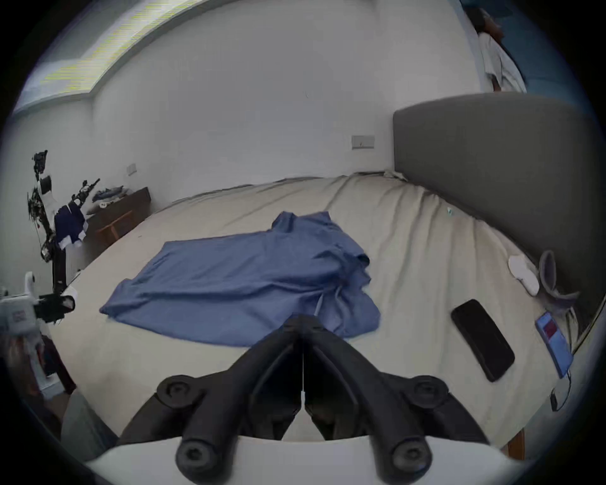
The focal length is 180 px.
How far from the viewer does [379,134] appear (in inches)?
43.20

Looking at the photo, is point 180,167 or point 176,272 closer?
point 176,272

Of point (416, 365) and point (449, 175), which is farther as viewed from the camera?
point (449, 175)

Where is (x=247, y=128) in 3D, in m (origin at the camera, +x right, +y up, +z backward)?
(-0.408, 0.839, -1.107)

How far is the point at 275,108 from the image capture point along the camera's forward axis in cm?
103.4

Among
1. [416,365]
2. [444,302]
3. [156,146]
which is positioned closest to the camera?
[416,365]

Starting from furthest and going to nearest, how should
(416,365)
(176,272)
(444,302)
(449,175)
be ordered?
1. (449,175)
2. (176,272)
3. (444,302)
4. (416,365)

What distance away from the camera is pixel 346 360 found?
0.06 meters

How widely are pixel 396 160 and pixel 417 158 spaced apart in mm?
302

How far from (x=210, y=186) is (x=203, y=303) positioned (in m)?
1.32

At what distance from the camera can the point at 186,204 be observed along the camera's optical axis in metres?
1.12

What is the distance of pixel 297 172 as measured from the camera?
1.28 m

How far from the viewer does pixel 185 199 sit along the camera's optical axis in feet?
4.28

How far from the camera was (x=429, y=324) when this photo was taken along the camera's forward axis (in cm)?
21.4

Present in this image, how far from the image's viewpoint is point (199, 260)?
0.45 metres

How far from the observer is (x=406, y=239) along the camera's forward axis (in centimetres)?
41.7

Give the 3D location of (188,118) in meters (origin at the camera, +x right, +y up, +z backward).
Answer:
(-0.917, 1.003, -1.021)

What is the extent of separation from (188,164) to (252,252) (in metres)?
1.33

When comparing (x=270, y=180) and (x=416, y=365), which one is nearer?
(x=416, y=365)

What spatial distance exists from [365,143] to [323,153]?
327 millimetres

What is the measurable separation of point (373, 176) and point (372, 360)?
122.8 centimetres

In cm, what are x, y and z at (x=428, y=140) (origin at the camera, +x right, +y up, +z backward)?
(65.6, 53.3, -68.9)

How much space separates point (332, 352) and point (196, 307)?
0.33 m
